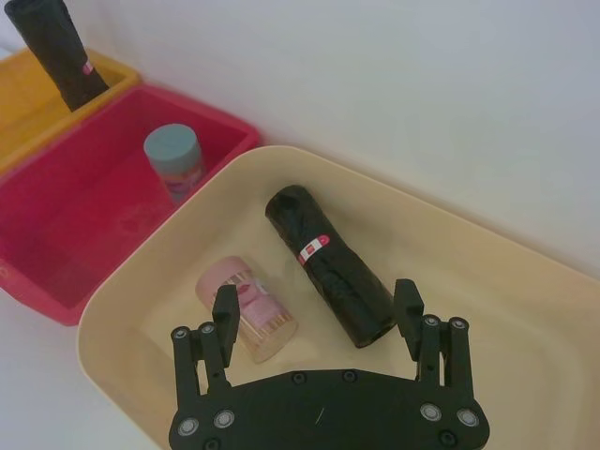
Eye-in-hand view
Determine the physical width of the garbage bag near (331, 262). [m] ~0.044 m
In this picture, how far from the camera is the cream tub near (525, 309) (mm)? ~302 mm
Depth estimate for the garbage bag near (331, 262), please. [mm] ~313 mm
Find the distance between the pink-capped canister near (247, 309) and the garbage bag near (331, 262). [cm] ~8.0 cm
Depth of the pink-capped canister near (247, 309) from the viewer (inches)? ~11.6 in
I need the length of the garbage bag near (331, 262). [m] ~0.161 m
